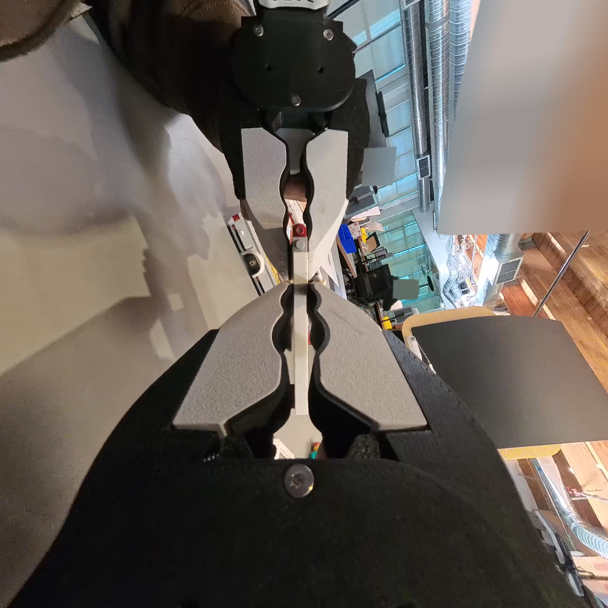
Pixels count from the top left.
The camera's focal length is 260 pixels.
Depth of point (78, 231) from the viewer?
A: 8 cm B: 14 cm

B

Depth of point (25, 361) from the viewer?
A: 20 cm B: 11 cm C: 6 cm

B

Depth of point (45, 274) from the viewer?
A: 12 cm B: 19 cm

A

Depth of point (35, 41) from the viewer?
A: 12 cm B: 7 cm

A

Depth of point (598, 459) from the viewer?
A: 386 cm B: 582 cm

A

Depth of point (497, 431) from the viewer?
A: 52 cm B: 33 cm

A

